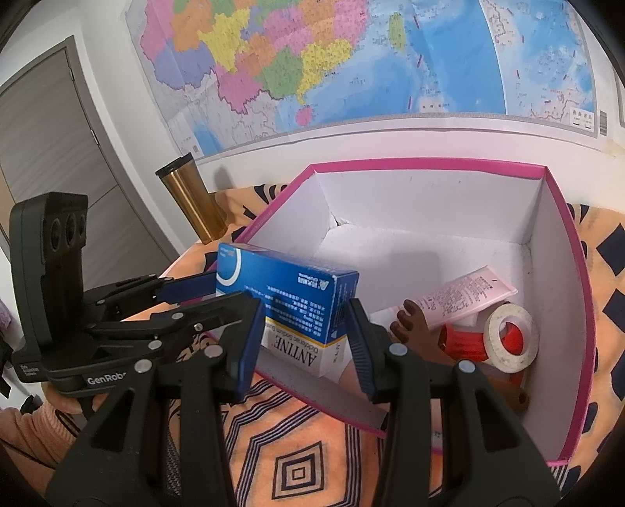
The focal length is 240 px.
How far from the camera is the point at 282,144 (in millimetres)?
388

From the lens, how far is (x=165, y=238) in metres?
1.31

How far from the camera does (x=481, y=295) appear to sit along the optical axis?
169 millimetres

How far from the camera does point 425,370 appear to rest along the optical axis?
0.06 m

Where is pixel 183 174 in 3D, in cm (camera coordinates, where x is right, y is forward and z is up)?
(-23.1, 41.4, 13.7)

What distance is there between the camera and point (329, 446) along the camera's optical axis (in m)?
0.14

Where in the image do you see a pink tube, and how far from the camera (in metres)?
(465,296), 0.173 metres

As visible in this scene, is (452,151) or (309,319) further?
(452,151)

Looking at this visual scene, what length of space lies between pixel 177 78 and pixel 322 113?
0.40 metres

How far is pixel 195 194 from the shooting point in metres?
0.45

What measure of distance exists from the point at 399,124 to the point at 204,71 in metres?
0.38

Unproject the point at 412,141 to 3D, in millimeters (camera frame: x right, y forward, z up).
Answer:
(135, 254, 127)

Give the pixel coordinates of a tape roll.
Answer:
(508, 337)

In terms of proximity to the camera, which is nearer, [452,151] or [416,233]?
[452,151]

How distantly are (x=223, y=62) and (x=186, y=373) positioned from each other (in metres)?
0.46

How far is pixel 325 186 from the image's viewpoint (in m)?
0.32

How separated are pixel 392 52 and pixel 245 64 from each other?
0.777 ft

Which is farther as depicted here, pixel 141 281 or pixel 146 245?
pixel 146 245

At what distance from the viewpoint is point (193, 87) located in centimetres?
40.4
